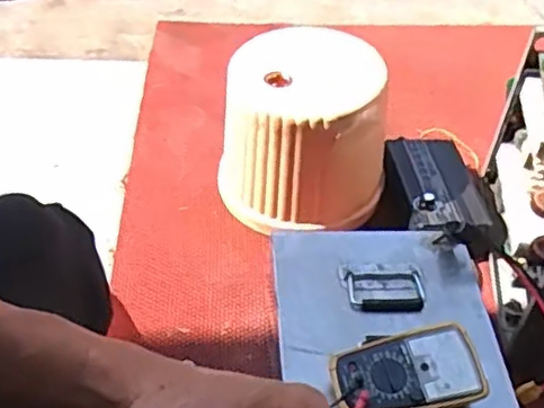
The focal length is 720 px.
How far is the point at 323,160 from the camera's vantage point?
1.07 m

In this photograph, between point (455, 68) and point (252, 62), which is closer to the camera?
point (252, 62)

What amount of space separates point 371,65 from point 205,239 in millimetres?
390

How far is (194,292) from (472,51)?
0.84m

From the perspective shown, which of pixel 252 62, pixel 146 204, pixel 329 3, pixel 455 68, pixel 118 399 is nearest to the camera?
pixel 118 399

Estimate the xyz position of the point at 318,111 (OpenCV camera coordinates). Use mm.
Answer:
(68, -138, 1069)

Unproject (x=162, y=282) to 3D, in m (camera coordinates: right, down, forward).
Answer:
(-0.178, 0.127, 1.161)

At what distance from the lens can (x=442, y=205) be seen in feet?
3.84

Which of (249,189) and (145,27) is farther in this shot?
(145,27)

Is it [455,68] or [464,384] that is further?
[455,68]

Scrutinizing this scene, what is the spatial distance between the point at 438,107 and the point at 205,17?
64.0 cm

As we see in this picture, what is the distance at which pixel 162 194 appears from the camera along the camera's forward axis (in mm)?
1271

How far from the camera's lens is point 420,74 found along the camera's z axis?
5.093 feet

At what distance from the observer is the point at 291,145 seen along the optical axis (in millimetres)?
1075

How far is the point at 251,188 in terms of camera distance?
1.16 metres

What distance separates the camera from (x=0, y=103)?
1.43 m

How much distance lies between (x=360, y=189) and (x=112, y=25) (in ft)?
2.76

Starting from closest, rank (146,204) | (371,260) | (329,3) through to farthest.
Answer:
(371,260), (146,204), (329,3)

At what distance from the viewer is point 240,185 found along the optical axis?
116.3 centimetres

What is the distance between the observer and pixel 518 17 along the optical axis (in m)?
1.81

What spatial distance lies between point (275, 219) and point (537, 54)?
18.78 inches

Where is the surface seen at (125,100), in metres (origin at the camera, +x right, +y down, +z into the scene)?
(-0.298, -0.210, 1.446)

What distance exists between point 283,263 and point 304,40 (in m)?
0.39
